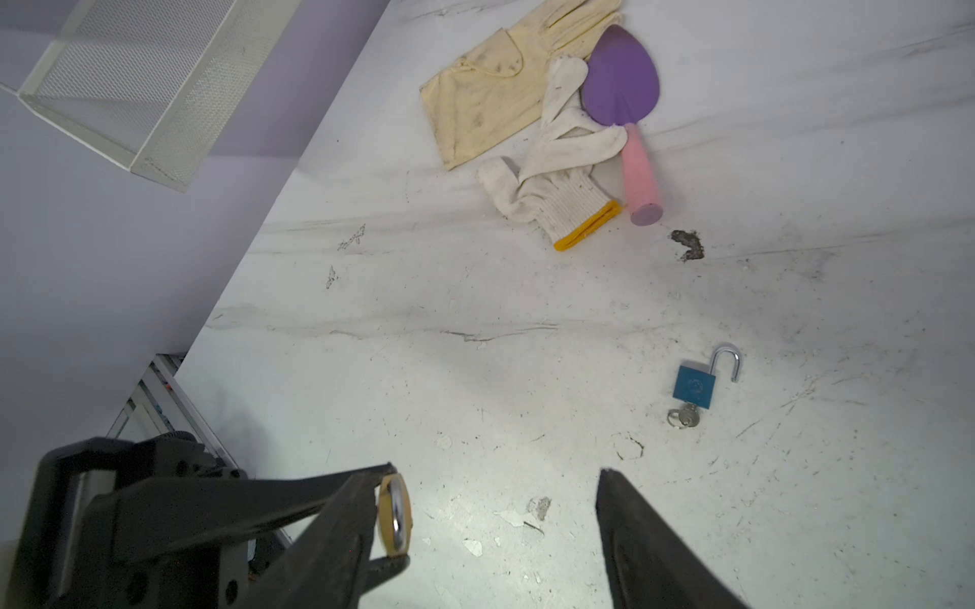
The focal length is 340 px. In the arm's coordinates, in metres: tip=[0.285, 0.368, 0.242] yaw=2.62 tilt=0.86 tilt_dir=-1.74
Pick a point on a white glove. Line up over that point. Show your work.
White glove: pixel (559, 183)
Where the gripper would land: (575, 440)
Offset right in the picture ≈ 0.009 m, ignoring height (the point only appears left of the landing spot because of the viewpoint)
Offset up in the picture ≈ 0.228 m
Picture right, in the arm's axes = (cos(yaw), sin(yaw)) = (cos(2.62), sin(2.62)) = (-0.867, 0.498)
Picture up, in the arm's axes = (-sin(yaw), cos(yaw)) = (-0.498, -0.867)
Move = offset right × picture right + offset up × picture up = 0.009 × (-0.867, 0.498) + 0.228 × (-0.498, -0.867) = (-0.121, -0.193) m
New position = tip + move = (0.285, 0.368) + (-0.121, -0.193) = (0.164, 0.175) m
Distance to move = √((-0.121)² + (-0.193)²) = 0.228 m
Lined up before the move (within 0.02 m)? 0.228 ≥ 0.02, so no
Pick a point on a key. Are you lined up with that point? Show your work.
Key: pixel (684, 417)
Where the gripper would land: (575, 440)
Offset right in the picture ≈ 0.084 m
Offset up in the picture ≈ 0.016 m
Picture right, in the arm's axes = (cos(yaw), sin(yaw)) = (cos(2.62), sin(2.62)) = (-0.867, 0.498)
Picture up, in the arm's axes = (-sin(yaw), cos(yaw)) = (-0.498, -0.867)
Move = offset right × picture right + offset up × picture up = 0.084 × (-0.867, 0.498) + 0.016 × (-0.498, -0.867) = (-0.081, 0.028) m
New position = tip + move = (0.285, 0.368) + (-0.081, 0.028) = (0.204, 0.396) m
Distance to move = √((-0.081)² + 0.028²) = 0.086 m
Lined up (within 0.02 m)? 0.086 ≥ 0.02, so no
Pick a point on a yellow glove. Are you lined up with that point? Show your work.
Yellow glove: pixel (486, 100)
Where the gripper would land: (575, 440)
Offset right in the picture ≈ -0.068 m
Offset up in the picture ≈ 0.358 m
Picture right, in the arm's axes = (cos(yaw), sin(yaw)) = (cos(2.62), sin(2.62)) = (-0.867, 0.498)
Picture up, in the arm's axes = (-sin(yaw), cos(yaw)) = (-0.498, -0.867)
Move = offset right × picture right + offset up × picture up = -0.068 × (-0.867, 0.498) + 0.358 × (-0.498, -0.867) = (-0.119, -0.344) m
New position = tip + move = (0.285, 0.368) + (-0.119, -0.344) = (0.166, 0.024) m
Distance to move = √((-0.119)² + (-0.344)²) = 0.364 m
Lined up (within 0.02 m)? 0.364 ≥ 0.02, so no
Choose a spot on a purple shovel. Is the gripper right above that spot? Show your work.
Purple shovel: pixel (623, 79)
Where the gripper would land: (575, 440)
Offset right in the picture ≈ 0.081 m
Offset up in the picture ≈ 0.322 m
Picture right, in the arm's axes = (cos(yaw), sin(yaw)) = (cos(2.62), sin(2.62)) = (-0.867, 0.498)
Picture up, in the arm's axes = (-sin(yaw), cos(yaw)) = (-0.498, -0.867)
Move = offset right × picture right + offset up × picture up = 0.081 × (-0.867, 0.498) + 0.322 × (-0.498, -0.867) = (-0.231, -0.239) m
New position = tip + move = (0.285, 0.368) + (-0.231, -0.239) = (0.054, 0.129) m
Distance to move = √((-0.231)² + (-0.239)²) = 0.332 m
Lined up (within 0.02 m)? 0.332 ≥ 0.02, so no
